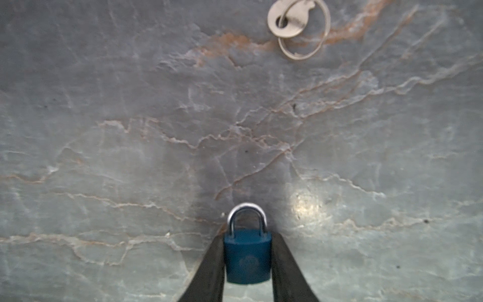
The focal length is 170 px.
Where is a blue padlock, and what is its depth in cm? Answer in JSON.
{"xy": [247, 243], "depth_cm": 8.2}
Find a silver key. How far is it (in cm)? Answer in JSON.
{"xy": [297, 14], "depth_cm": 7.2}
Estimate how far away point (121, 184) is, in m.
0.091
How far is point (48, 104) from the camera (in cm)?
8.3
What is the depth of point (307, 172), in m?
0.089
